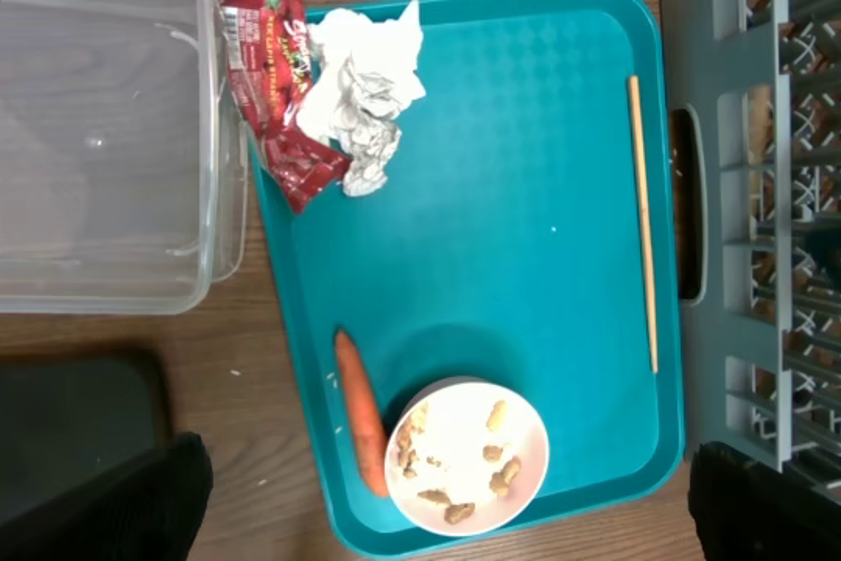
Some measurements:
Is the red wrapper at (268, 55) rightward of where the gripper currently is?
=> nope
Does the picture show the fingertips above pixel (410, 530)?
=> yep
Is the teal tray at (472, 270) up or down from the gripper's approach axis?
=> down
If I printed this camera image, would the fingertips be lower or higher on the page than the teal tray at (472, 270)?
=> lower
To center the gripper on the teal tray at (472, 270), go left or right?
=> right
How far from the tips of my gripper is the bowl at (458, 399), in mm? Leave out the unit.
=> 300
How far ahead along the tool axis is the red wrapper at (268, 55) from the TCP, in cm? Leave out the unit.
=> 27.4
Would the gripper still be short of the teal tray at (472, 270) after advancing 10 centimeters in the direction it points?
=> yep
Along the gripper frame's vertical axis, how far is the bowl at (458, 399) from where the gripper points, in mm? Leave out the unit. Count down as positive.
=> 181
